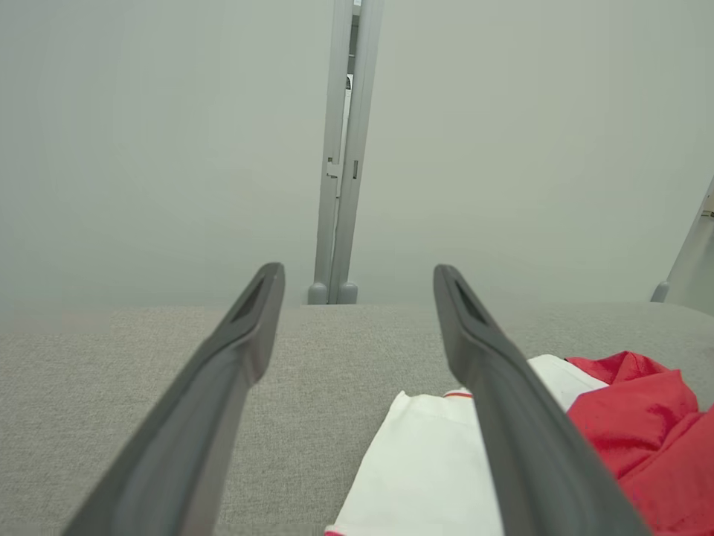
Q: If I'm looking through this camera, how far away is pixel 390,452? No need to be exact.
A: 24 cm.
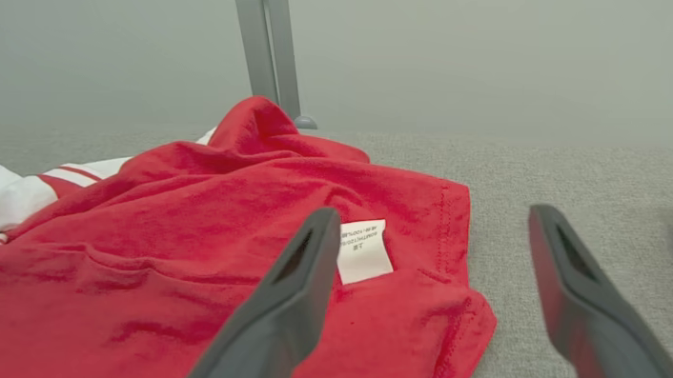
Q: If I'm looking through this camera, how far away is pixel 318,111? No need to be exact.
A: 78 cm.
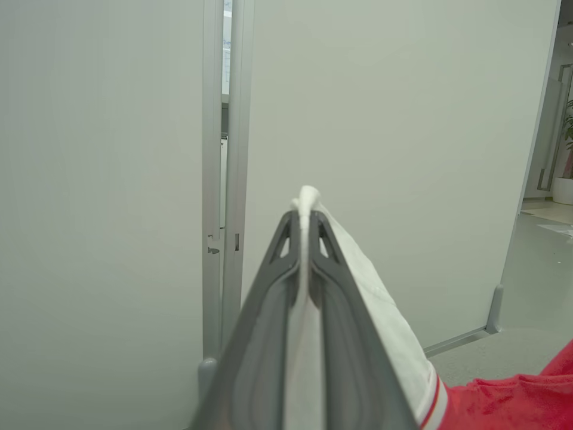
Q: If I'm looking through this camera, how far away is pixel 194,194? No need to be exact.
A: 51 cm.
